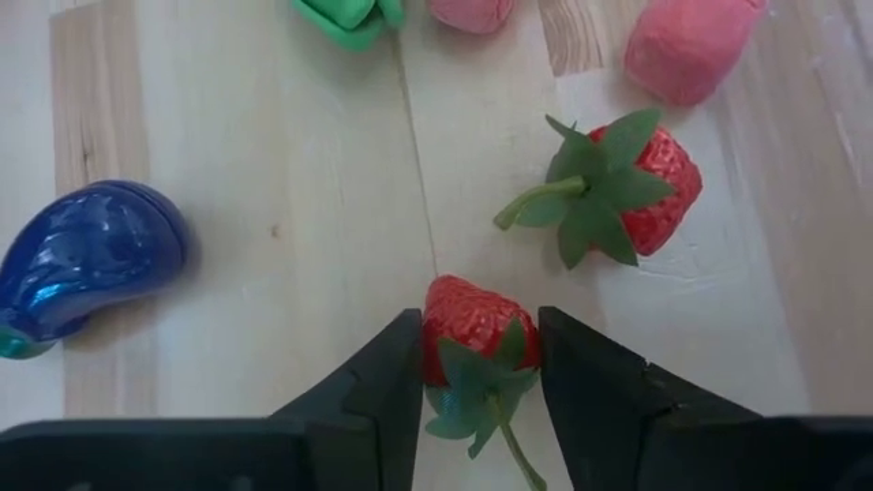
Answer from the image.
Say the move that gets the fingers lined up with the toy strawberry at pixel [619, 191]. A rough figure will do.
right by 3 cm, up by 3 cm

In 3D, how far are the fingertips from the red strawberry at pixel [471, 314]? A rough figure will do.
1 cm

